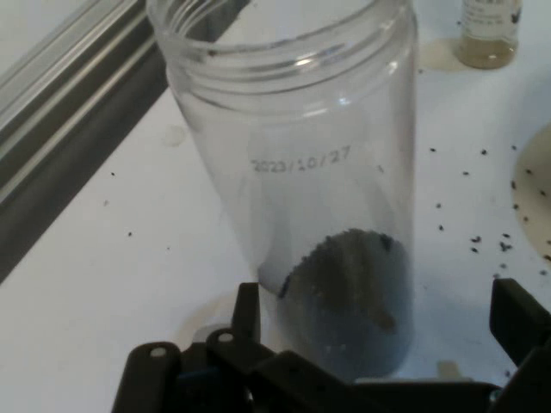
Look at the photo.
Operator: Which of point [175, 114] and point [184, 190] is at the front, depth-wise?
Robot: Point [184, 190].
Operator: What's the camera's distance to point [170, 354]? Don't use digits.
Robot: Twelve centimetres.
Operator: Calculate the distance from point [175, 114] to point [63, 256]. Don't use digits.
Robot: Fourteen centimetres.
